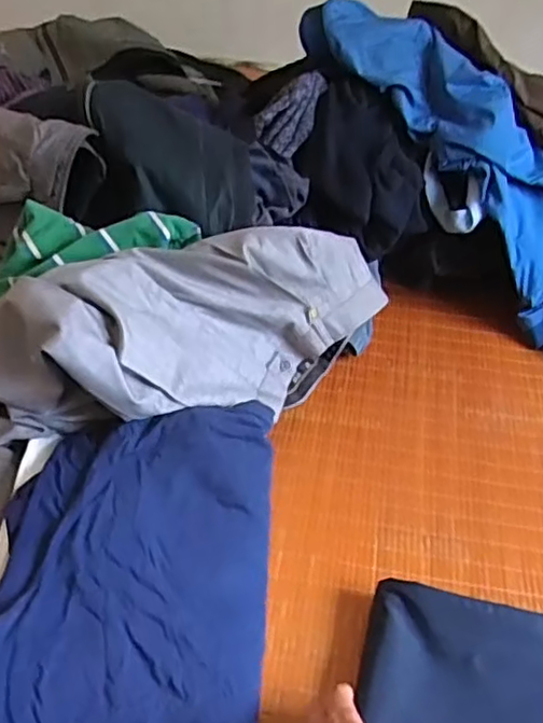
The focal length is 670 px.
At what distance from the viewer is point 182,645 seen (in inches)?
22.99

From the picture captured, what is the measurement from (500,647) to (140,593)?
33.6 cm

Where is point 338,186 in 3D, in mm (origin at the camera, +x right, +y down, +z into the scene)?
(93, -239, 933)

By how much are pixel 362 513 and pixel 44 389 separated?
0.381 metres

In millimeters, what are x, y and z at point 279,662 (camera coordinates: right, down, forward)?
(8, 292, 641)

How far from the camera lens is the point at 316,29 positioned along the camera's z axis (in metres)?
1.042

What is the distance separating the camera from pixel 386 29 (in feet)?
3.430

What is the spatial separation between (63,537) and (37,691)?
0.146 meters

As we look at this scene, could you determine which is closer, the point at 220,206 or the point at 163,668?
the point at 163,668

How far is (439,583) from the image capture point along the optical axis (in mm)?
709

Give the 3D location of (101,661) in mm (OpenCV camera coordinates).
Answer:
(-145, 256, 568)

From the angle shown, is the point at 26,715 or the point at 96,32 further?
the point at 96,32

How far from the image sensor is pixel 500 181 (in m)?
0.951

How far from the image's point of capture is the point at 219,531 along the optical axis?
0.659 m

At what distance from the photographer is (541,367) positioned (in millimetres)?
977

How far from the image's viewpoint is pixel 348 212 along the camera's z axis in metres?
0.937

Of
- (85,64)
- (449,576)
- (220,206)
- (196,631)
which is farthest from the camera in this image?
(85,64)

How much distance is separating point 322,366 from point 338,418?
9.3 cm

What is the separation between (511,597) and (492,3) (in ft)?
4.591

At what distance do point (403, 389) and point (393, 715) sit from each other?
0.457 meters

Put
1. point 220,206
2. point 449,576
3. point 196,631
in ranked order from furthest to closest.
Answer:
point 220,206
point 449,576
point 196,631

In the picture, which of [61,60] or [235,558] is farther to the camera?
[61,60]

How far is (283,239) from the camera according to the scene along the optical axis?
0.805 meters
